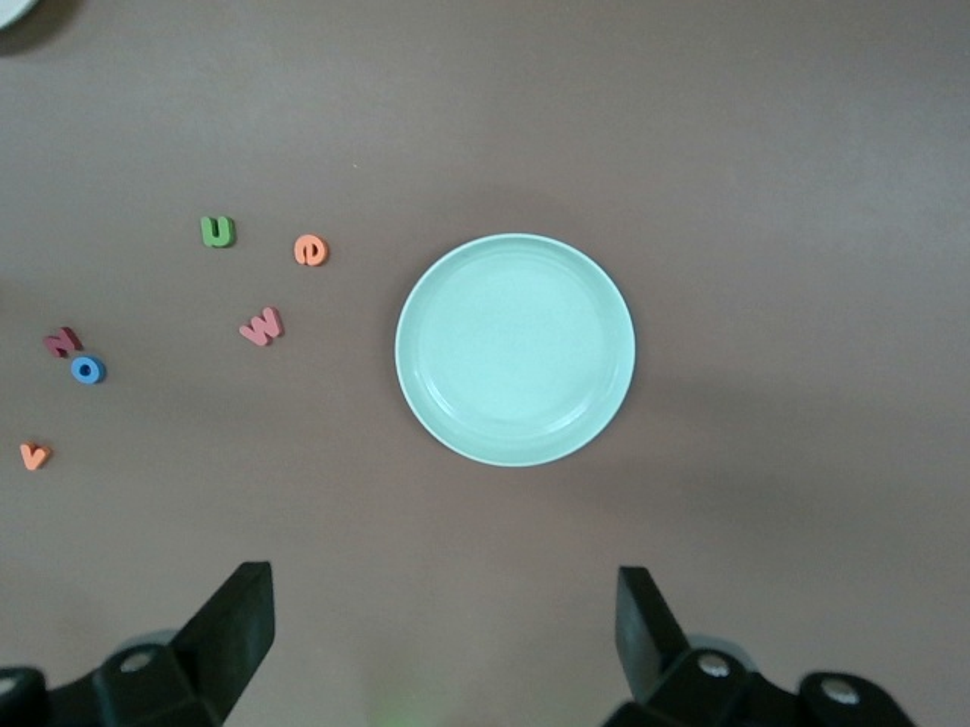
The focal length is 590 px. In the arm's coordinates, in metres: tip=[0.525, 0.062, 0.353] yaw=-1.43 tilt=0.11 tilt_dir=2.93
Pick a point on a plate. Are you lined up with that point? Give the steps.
Plate: at (517, 347)
Where the gripper would land: (487, 346)
Offset right in the picture ≈ 0.026 m
Offset up in the picture ≈ -0.001 m
Picture right, in the arm's axes = (cos(yaw), sin(yaw)) = (cos(-1.43), sin(-1.43)) = (0.140, -0.990)
Picture up, in the arm's axes = (-sin(yaw), cos(yaw)) = (0.990, 0.140)
Move = offset right × picture right + offset up × picture up = 0.026 × (0.140, -0.990) + (-0.001) × (0.990, 0.140) = (0.003, -0.026) m
Target = tip + move = (0.525, 0.062) + (0.003, -0.026) = (0.528, 0.036) m
Distance to move = √(0.003² + (-0.026)²) = 0.026 m
Lined up (within 0.02 m)? 0.026 ≥ 0.02, so no
